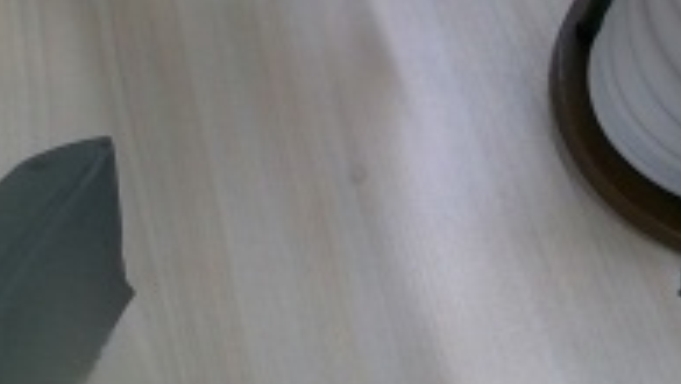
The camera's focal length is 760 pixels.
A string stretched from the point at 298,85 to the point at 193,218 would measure 2.1 inches.
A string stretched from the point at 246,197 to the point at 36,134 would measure 2.8 inches.
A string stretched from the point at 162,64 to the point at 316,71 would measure 2.0 inches.
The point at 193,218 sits 9.0 inches from the camera.
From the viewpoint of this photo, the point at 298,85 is 9.4 inches away.
